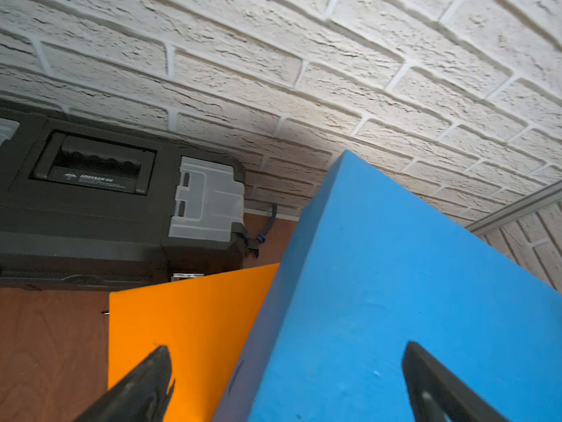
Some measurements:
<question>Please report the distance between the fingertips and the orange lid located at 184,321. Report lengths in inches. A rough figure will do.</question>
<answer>Approx. 7 inches.</answer>
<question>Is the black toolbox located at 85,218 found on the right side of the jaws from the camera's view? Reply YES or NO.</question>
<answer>NO.</answer>
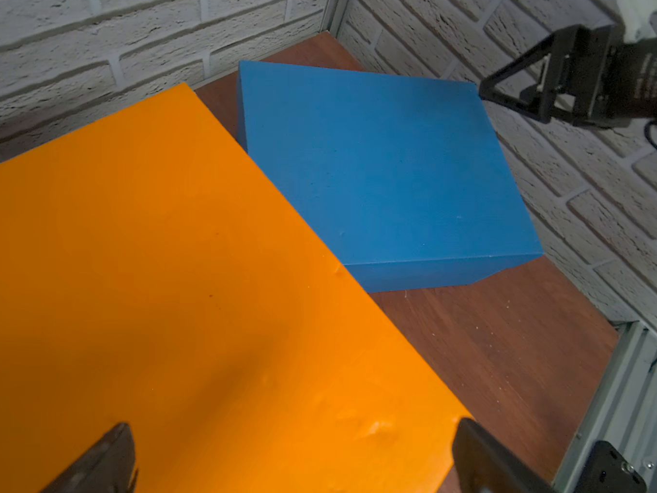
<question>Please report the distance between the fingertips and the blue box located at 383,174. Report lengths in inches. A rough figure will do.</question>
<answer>Approx. 12 inches.</answer>
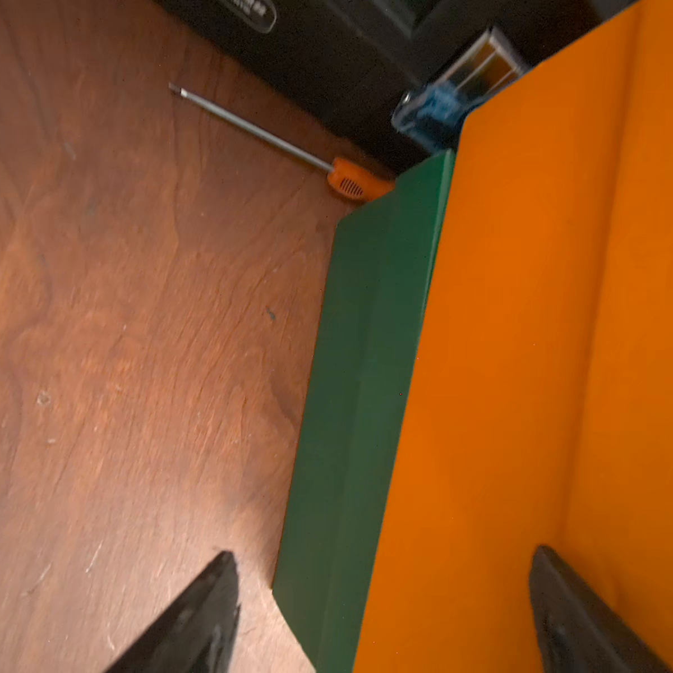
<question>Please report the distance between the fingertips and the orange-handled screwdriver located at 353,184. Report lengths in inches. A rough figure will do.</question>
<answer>Approx. 9 inches.</answer>
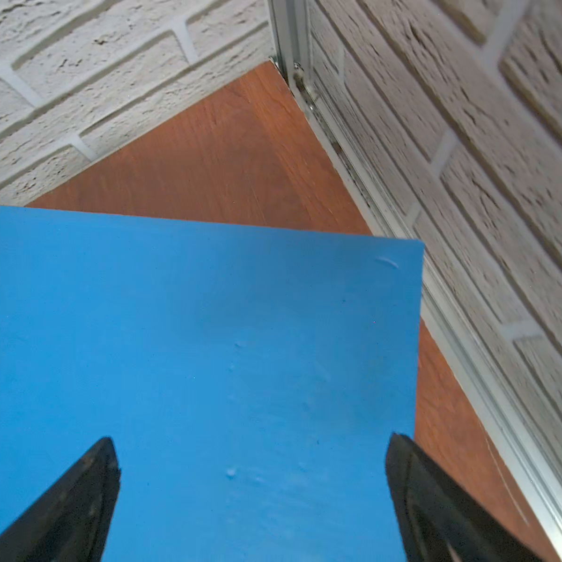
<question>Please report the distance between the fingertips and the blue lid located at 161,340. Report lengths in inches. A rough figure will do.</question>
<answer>Approx. 4 inches.</answer>
